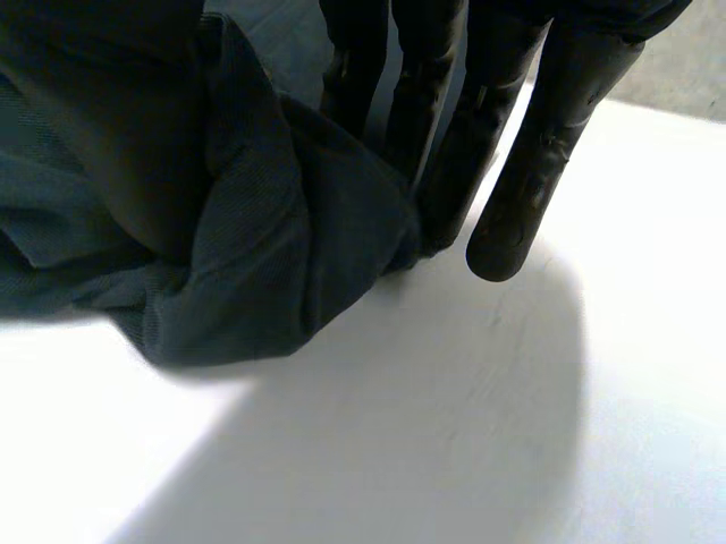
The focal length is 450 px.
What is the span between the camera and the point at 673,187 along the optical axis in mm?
241

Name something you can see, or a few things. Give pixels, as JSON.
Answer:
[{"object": "navy cloth", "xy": [262, 227]}]

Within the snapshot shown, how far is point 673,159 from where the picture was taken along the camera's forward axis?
1.003ft

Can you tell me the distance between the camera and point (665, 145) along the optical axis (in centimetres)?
34.2

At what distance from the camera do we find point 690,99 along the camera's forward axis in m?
0.53

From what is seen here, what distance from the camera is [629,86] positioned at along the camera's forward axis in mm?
544

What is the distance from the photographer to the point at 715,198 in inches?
9.26

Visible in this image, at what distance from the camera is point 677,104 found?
0.53m
